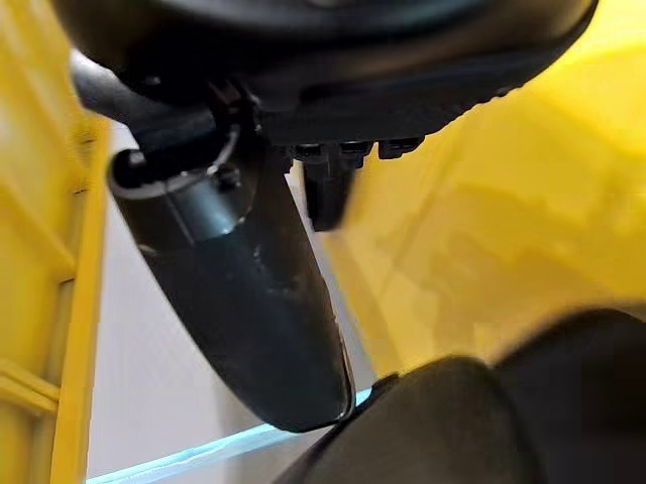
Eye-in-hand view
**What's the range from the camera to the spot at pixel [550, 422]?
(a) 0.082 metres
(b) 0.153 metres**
(a) 0.082 metres

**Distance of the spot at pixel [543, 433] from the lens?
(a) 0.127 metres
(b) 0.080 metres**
(b) 0.080 metres

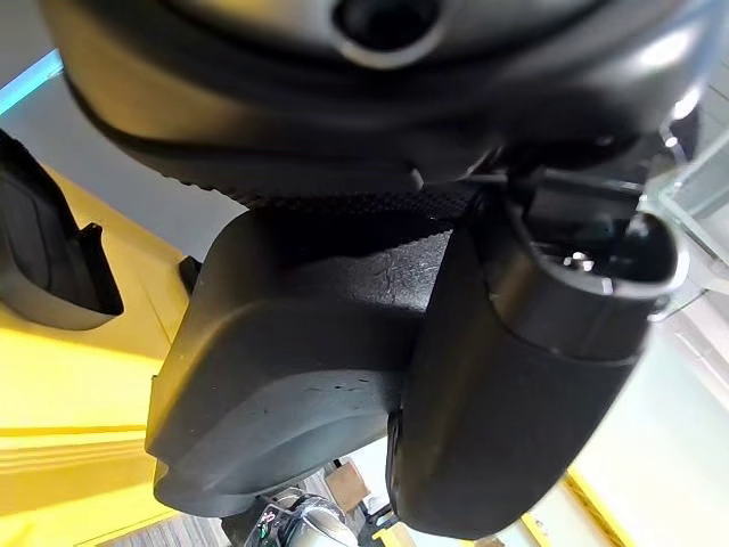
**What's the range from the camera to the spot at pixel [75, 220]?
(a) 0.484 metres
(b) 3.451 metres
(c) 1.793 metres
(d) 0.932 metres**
(a) 0.484 metres

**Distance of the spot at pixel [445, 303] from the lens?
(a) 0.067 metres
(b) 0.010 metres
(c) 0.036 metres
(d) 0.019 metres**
(a) 0.067 metres

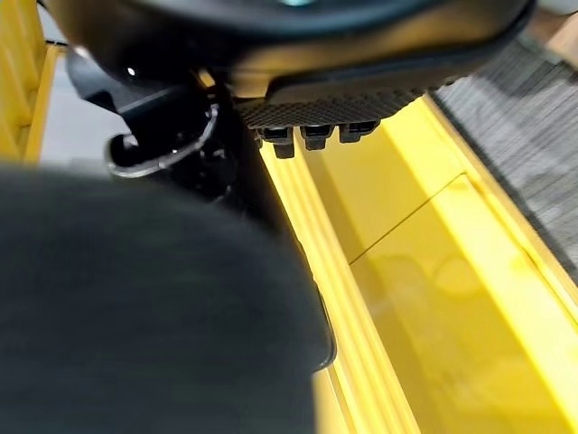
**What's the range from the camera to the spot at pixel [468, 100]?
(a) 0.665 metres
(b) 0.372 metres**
(a) 0.665 metres

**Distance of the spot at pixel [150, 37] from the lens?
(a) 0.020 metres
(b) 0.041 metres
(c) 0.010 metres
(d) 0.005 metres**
(b) 0.041 metres

